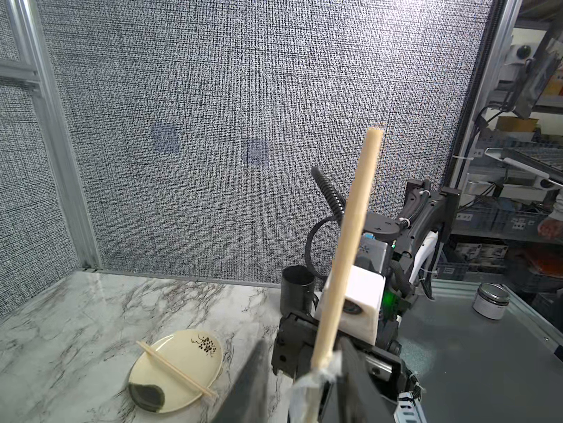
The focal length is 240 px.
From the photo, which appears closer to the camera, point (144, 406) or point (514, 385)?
point (144, 406)

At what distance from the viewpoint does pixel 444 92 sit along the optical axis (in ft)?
1.746

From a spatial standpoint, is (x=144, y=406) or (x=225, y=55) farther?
(x=225, y=55)

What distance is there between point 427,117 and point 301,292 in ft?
1.622

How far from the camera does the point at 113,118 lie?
24.61 inches

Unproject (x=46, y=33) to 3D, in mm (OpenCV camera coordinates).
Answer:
(-523, -373, 577)

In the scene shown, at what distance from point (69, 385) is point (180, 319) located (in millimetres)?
186

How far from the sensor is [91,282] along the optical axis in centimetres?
64.0

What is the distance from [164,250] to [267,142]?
438 millimetres

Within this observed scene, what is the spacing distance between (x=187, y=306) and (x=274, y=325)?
21.7 centimetres

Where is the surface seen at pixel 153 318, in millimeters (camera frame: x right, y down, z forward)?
(-284, 224, 545)

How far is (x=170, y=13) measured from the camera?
0.540m

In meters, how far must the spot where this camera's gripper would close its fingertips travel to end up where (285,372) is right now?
0.086

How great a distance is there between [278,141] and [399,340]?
1.711 feet

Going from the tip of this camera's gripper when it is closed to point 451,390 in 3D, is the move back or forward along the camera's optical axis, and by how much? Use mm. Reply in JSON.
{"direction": "forward", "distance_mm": 318}

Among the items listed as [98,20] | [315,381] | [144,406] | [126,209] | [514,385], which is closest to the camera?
[315,381]

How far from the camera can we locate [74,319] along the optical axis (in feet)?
1.744

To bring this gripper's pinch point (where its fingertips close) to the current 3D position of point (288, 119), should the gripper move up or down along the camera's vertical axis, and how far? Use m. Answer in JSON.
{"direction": "up", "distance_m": 0.263}

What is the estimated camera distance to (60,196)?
0.669 metres

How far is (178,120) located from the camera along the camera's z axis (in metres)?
0.611

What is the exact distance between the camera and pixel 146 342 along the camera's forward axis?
0.491 metres

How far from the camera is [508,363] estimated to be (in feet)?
1.529

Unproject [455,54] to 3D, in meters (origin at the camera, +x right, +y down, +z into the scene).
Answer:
(0.389, -0.329, 0.506)

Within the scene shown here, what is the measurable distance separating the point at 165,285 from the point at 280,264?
12.30 inches

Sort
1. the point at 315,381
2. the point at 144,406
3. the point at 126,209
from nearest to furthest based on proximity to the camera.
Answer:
the point at 315,381 < the point at 144,406 < the point at 126,209

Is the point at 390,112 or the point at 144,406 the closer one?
the point at 144,406

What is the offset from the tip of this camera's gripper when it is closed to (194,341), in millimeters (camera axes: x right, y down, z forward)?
(-182, 194, 393)
